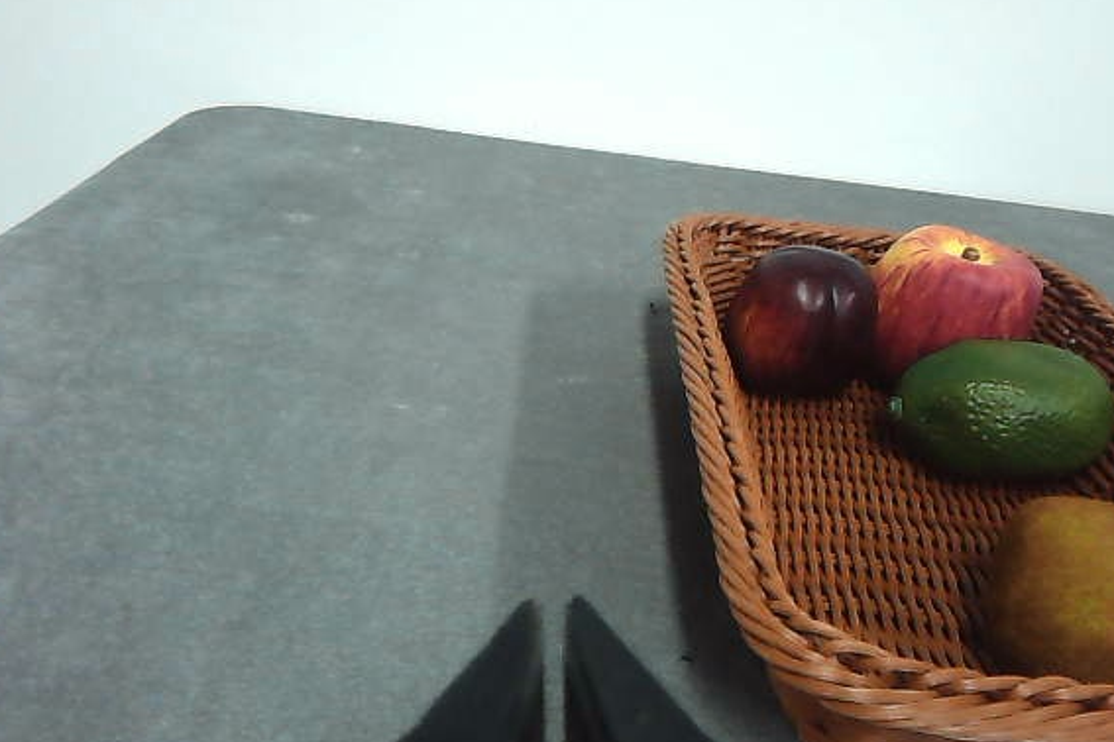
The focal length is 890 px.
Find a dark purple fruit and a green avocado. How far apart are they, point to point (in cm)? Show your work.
Dark purple fruit: pixel (800, 317), depth ~ 36.2 cm
Green avocado: pixel (1002, 407), depth ~ 32.5 cm
Difference across the image ~ 7.3 cm
Depth difference = 36.2 - 32.5 = 3.7 cm
Distance = sqrt(difference across the image**2 + depth difference**2) = sqrt(7.3**2 + 3.7**2) = 8.2 cm
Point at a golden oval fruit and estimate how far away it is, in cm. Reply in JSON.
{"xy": [1081, 587], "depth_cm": 24.0}
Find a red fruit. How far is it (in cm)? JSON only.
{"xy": [953, 293], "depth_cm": 36.3}
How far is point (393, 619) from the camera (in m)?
0.27
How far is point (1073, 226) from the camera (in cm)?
68.8
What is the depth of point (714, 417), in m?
0.28
